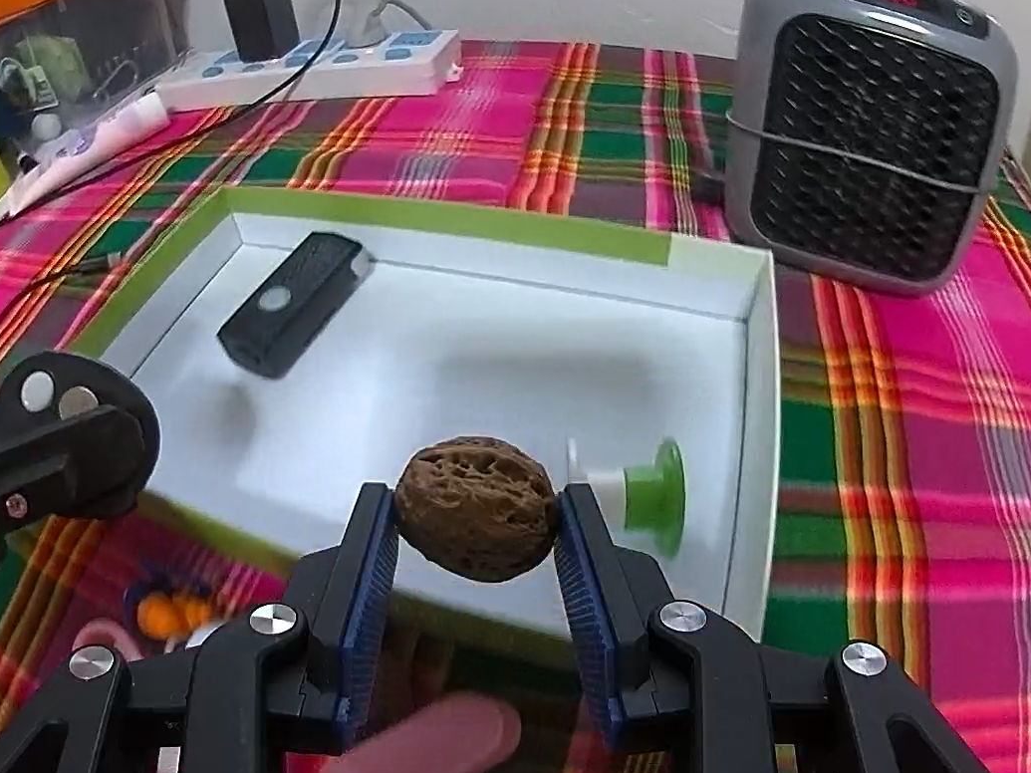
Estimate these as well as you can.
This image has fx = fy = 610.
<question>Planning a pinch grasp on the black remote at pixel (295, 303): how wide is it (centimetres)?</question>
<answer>Around 3.0 centimetres</answer>
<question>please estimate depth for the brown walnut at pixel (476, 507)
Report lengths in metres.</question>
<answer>Around 0.105 metres</answer>
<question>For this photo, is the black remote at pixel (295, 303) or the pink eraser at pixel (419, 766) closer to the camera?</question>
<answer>The pink eraser</answer>
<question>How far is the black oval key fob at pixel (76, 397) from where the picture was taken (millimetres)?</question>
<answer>Around 129 millimetres</answer>
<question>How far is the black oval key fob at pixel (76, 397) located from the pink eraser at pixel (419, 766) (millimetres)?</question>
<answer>Around 119 millimetres</answer>
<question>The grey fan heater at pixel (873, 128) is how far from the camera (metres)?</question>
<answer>Around 0.179 metres</answer>
